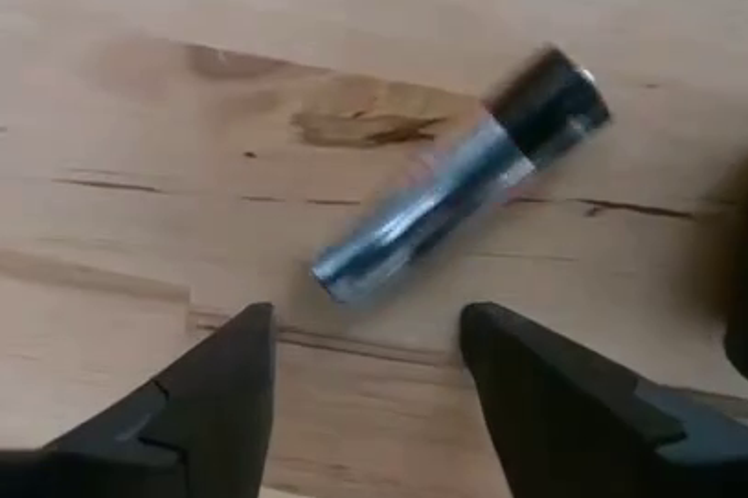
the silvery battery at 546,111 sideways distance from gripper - right 21 millimetres
